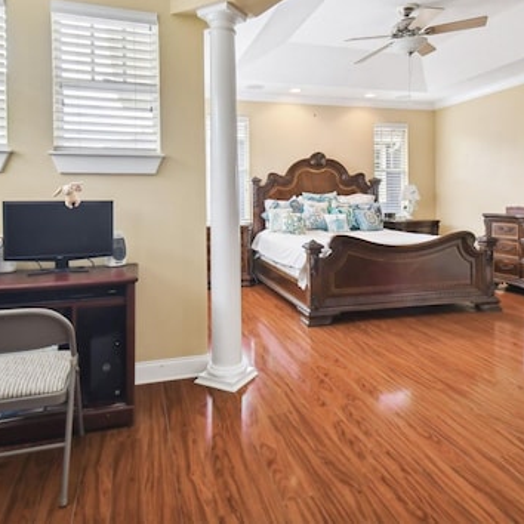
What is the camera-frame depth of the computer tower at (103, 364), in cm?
211.3
